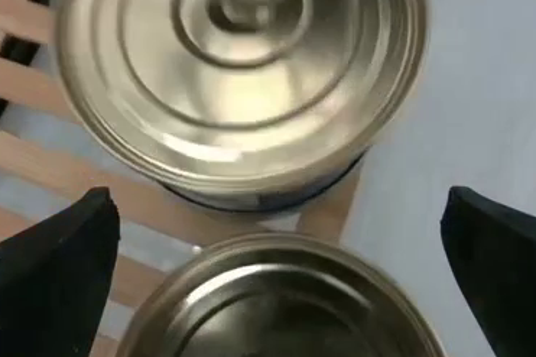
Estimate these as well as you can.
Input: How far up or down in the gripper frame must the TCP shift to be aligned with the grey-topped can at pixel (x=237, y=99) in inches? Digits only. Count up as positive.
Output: +1.0
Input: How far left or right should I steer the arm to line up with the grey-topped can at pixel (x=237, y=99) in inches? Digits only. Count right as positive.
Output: -0.4
